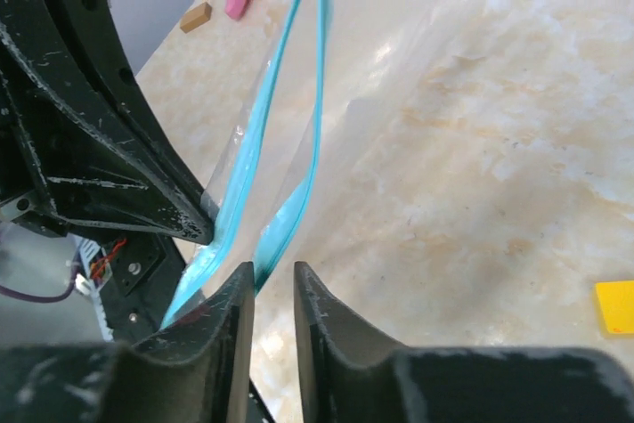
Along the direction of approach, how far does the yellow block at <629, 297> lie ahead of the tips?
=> about 0.9 centimetres
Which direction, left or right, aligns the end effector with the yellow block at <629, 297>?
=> right
